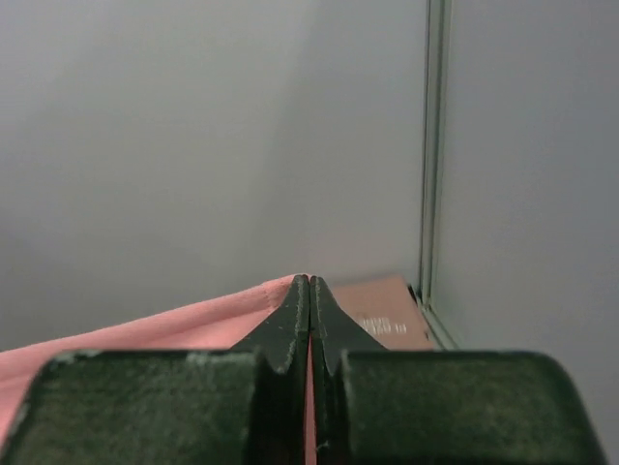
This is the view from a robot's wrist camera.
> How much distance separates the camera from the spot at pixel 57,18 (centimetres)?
Maybe 52.5 centimeters.
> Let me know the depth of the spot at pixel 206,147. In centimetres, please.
Roughly 63.5 centimeters from the viewpoint.
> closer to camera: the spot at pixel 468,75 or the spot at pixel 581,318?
The spot at pixel 581,318 is nearer.
